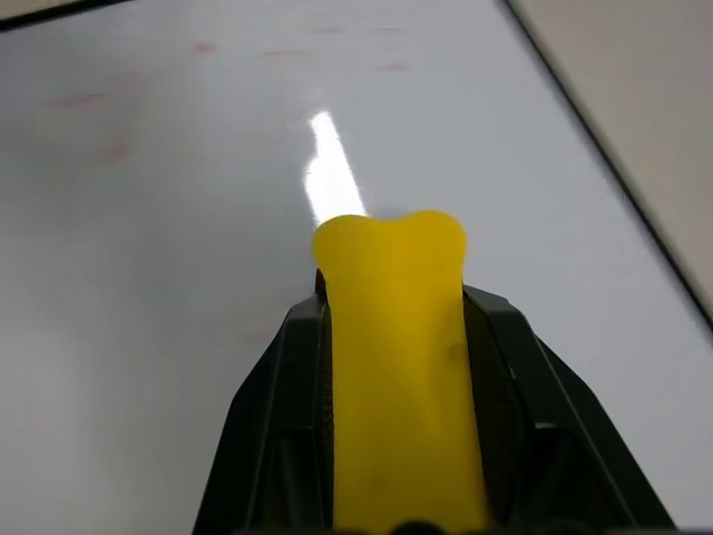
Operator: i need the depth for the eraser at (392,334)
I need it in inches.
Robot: 3 in from the camera.
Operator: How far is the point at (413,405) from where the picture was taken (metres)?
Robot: 0.08 m or so.
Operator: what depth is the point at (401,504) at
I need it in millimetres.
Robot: Its depth is about 72 mm.
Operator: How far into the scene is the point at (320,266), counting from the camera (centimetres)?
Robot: 9 cm, roughly.
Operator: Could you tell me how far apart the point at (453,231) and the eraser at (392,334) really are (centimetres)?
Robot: Looks like 3 cm.
